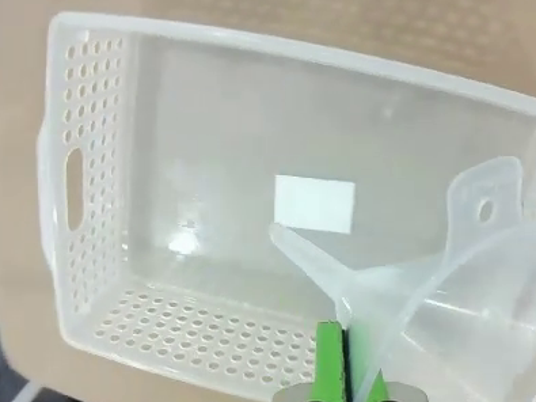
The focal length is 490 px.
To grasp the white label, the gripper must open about 1.3 inches.
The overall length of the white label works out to 2.0 inches.
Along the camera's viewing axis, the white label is 12.4 inches out.
